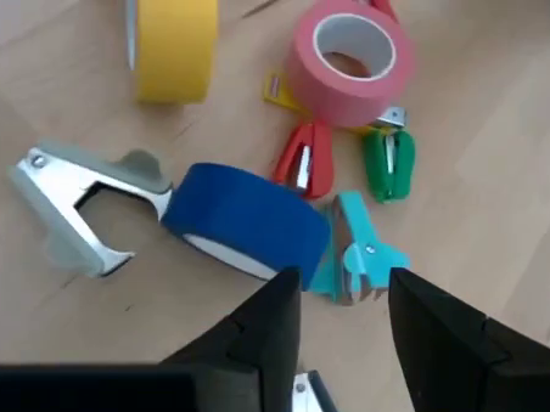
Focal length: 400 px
Q: Tapping the pink tape seen at (348, 56) on its left side as the camera sees it: will that move the pink tape seen at (348, 56) away from the grey staple remover seen at (60, 186)?
A: yes
Q: Tap the pink tape seen at (348, 56) on its side farthest from the grey staple remover seen at (60, 186). Does it scoot left or right as the camera sees it?
A: left
Q: When painting this scene from back to front, would the blue tape seen at (250, 225) be painted after the pink tape seen at (348, 56)?
A: yes
Q: Should the photographer's focus distance for the pink tape seen at (348, 56) be set nearer or farther compared with that for the yellow tape seen at (175, 48)?
A: farther
Q: After a vertical cut through the gripper's center, which piece, left or right, should I keep to hold on to the yellow tape seen at (175, 48)?
A: left
